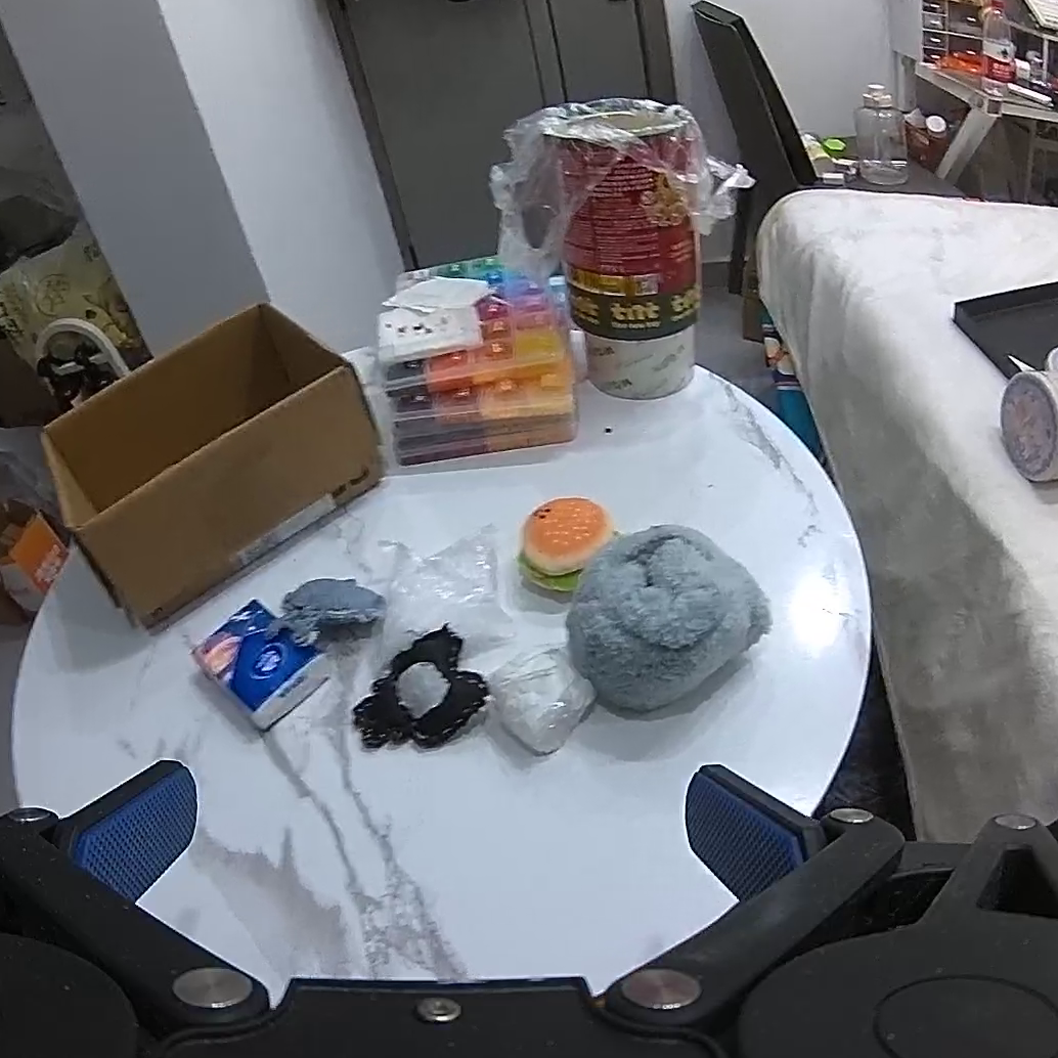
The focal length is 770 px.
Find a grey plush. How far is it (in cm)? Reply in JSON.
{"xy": [664, 608], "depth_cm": 33.1}
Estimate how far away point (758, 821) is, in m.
0.101
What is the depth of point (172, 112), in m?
0.888
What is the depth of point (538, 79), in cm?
158.1
